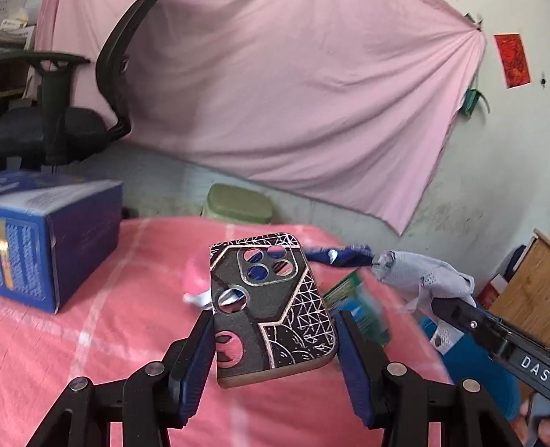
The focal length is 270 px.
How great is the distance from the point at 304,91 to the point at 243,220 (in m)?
0.52

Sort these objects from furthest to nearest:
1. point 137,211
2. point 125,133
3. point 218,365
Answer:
point 137,211 > point 125,133 > point 218,365

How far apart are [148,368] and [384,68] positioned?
114.2 centimetres

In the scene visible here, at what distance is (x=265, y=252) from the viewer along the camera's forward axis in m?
0.13

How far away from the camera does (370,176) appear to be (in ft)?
3.57

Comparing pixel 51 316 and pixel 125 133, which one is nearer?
pixel 51 316

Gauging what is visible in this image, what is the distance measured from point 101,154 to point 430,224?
1.62 metres

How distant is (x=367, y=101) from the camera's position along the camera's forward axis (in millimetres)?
921

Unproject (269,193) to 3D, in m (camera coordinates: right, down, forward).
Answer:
(-0.023, -0.122, 1.110)

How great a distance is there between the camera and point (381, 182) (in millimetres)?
1106

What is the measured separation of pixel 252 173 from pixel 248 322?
37.57 inches

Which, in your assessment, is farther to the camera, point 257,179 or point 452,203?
point 452,203

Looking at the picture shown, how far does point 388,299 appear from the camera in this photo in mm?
306

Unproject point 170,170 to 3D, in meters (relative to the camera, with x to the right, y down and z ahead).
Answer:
(-0.420, -0.219, 1.017)

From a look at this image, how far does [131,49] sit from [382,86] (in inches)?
37.46

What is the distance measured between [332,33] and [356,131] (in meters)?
0.40

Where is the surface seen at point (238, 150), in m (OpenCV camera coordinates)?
(-0.134, -0.272, 0.974)

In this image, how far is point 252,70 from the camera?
845 mm

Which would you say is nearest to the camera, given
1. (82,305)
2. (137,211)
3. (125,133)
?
(82,305)

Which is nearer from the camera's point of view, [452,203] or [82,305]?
[82,305]

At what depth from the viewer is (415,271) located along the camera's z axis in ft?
0.54

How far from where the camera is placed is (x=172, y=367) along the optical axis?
0.07 m

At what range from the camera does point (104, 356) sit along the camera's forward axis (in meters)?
0.13
